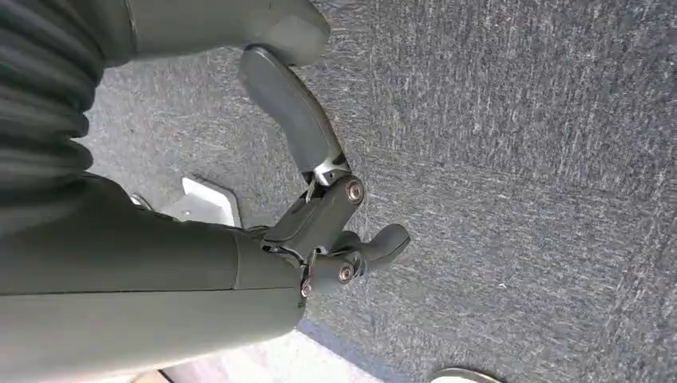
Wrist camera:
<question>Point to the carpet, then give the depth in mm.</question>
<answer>518,160, 586 millimeters</answer>
